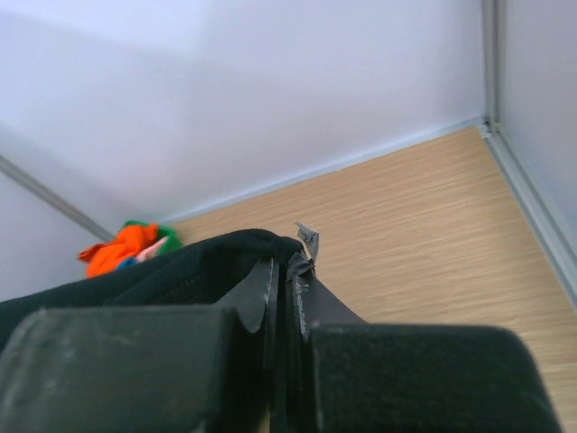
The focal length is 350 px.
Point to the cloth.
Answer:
(180,266)

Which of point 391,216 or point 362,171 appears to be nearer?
point 391,216

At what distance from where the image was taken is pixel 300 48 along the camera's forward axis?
716 millimetres

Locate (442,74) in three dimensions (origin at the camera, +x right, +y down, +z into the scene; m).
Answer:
(0.329, -0.306, 0.757)

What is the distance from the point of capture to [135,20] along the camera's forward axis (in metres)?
0.676

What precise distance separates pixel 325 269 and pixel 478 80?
53.0 centimetres

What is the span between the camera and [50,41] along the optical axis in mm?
707

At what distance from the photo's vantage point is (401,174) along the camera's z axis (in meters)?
0.812

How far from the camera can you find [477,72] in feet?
2.469

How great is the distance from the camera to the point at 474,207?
68.5 cm

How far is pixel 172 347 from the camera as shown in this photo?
3.4cm

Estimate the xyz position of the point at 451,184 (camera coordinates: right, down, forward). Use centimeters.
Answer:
(33.9, -6.6, 73.9)

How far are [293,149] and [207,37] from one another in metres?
0.332

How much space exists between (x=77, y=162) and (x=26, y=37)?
0.334 metres

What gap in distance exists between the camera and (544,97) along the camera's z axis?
1.886ft

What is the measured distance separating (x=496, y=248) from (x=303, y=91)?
50.4 centimetres

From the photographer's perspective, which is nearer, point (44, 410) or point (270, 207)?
point (44, 410)

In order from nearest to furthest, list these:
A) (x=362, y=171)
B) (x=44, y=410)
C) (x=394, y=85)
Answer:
(x=44, y=410), (x=394, y=85), (x=362, y=171)
